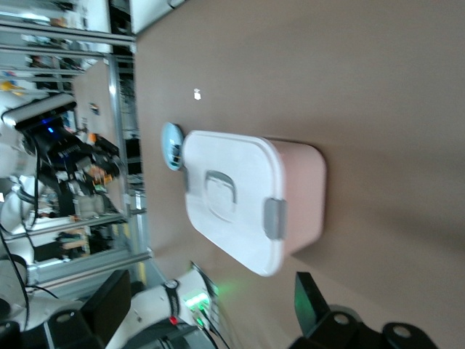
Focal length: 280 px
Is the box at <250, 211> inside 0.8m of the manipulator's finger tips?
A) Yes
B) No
A
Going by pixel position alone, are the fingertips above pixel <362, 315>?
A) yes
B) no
A
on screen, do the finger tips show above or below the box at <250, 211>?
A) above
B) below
B
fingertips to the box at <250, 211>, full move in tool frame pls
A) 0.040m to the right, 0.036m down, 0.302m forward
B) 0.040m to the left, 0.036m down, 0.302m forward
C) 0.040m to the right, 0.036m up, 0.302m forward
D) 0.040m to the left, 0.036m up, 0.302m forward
A
